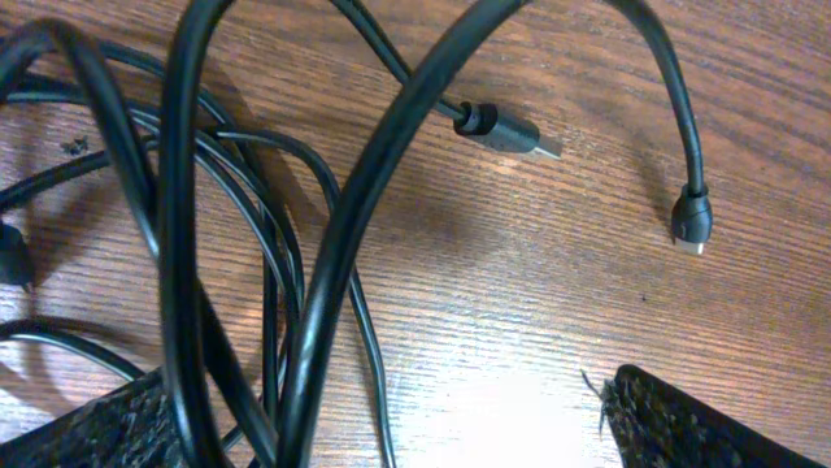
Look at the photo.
(1) Seen from the wrist camera, if a straight sideways move brings the gripper against the small dark plug at (691, 209), which side of the small dark plug at (691, 209), left or right, gets touched?
Solution: left
(2) For someone opposite the camera, to bring the black USB plug at (488, 125) closer to the small dark plug at (691, 209), should I say move it to your right or left?
Solution: left
